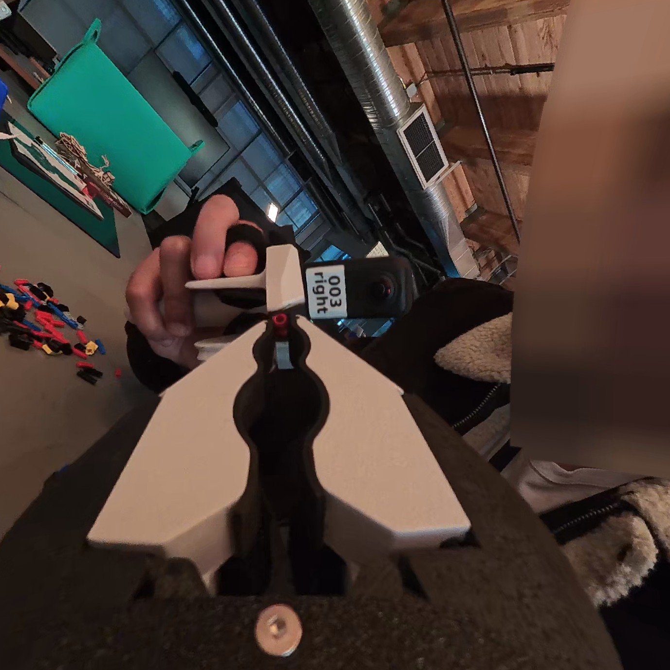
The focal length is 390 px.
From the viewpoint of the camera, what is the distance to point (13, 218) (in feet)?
1.396

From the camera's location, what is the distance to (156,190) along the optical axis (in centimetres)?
123.9

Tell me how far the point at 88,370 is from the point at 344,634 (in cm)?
34.0

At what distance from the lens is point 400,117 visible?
3824 mm

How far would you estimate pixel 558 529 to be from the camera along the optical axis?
0.280 meters

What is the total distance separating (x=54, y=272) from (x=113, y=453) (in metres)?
0.441

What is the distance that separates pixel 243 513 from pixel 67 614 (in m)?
0.029

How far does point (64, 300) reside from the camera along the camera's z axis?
377 mm

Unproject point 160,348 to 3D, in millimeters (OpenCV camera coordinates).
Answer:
(-122, 10, 256)

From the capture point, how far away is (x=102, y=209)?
85.6cm

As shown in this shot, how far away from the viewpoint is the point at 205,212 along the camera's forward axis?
21.5cm

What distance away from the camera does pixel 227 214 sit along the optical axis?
21.8 cm

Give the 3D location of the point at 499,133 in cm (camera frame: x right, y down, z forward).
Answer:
(151.8, -191.5, 414.5)

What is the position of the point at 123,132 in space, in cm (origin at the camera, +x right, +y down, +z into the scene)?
(-63.4, -59.5, 112.3)

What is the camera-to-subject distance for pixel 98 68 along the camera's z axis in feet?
3.453

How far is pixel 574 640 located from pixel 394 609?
0.025 meters

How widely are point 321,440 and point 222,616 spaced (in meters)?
0.039
